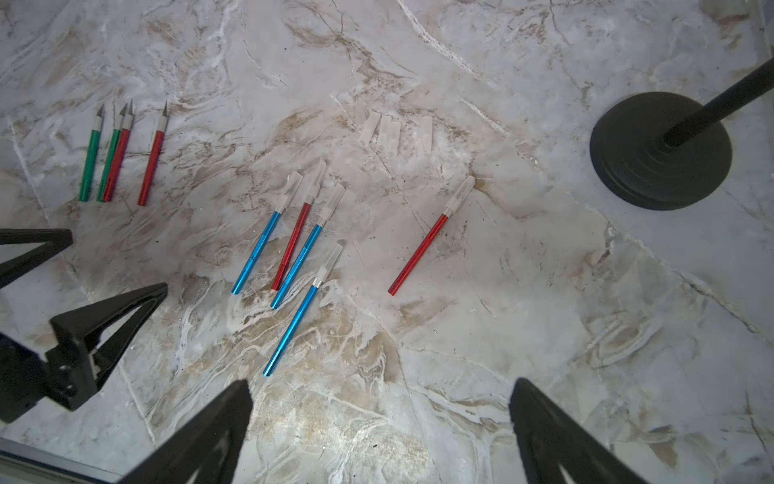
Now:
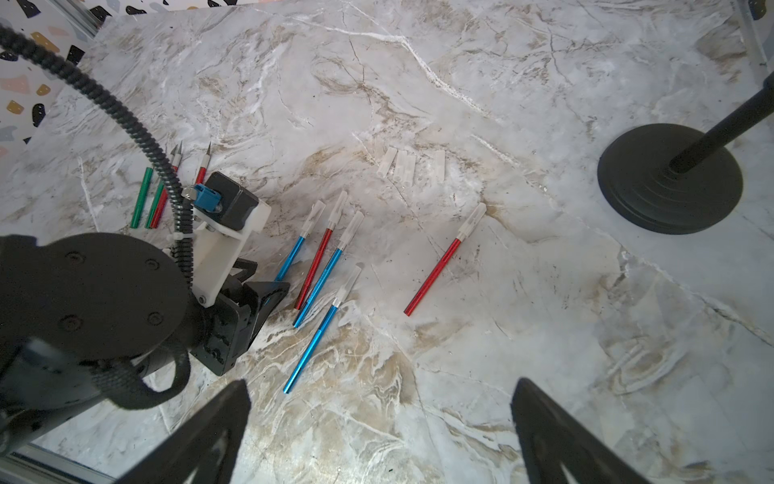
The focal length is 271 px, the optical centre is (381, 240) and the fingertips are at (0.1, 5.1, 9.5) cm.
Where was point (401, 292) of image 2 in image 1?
[385, 270]
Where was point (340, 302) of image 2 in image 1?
[320, 282]
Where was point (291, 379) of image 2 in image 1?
[272, 361]
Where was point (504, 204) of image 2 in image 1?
[493, 177]
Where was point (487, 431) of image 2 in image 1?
[469, 406]
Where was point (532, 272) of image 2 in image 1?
[519, 249]
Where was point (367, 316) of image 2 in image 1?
[350, 295]
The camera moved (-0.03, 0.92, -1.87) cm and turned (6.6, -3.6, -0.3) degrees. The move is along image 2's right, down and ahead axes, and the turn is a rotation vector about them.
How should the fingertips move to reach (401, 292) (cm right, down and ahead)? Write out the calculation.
In image 1: (385, 270)
Lens distortion: small, but non-square pixels can throw off triangulation
Depth ≈ 29.6 cm
Right of the camera ≈ 2.2 cm
Down from the camera ≈ 5.3 cm
From the fingertips = (right, down, depth) - fingertips = (2.2, 5.3, 29.6) - (0.1, 5.1, 9.5) = (2.1, 0.2, 20.1) cm
If I closed now, would that point be between the fingertips? no
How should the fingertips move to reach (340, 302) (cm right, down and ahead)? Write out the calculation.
In image 1: (320, 282)
Lens distortion: small, but non-square pixels can throw off triangulation
Depth ≈ 29.8 cm
Right of the camera ≈ -4.5 cm
Down from the camera ≈ 6.4 cm
From the fingertips = (right, down, depth) - fingertips = (-4.5, 6.4, 29.8) - (0.1, 5.1, 9.5) = (-4.6, 1.3, 20.3) cm
If I closed now, would that point be between the fingertips? no
